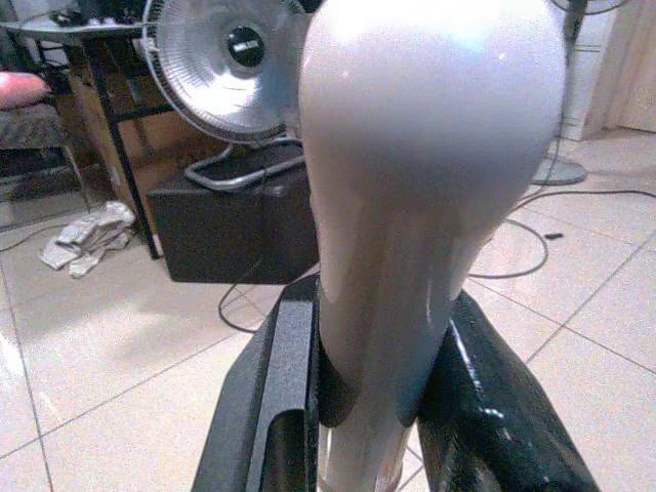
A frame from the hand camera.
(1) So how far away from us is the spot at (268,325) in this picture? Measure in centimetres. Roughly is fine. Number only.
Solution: 7
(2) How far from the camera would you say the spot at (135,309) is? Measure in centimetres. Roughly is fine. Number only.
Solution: 108
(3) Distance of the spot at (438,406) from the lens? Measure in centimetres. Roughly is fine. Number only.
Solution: 7
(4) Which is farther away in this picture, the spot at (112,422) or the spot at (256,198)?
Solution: spot at (256,198)
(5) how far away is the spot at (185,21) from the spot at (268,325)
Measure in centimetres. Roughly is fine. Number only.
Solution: 103
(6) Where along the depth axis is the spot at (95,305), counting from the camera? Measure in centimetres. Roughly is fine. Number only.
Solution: 110
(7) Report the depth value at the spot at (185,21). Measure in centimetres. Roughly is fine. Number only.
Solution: 91
